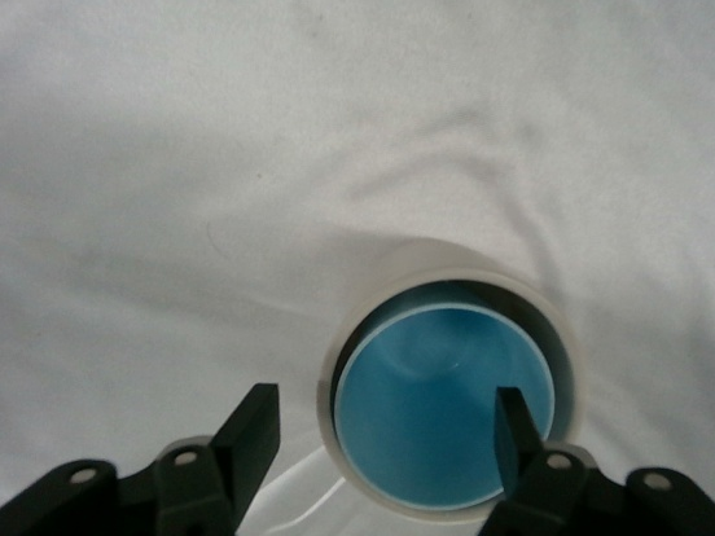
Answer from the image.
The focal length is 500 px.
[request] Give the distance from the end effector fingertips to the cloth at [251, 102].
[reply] Approx. 156 mm.
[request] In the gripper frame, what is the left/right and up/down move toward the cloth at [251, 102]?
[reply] Left 68 mm / up 116 mm.
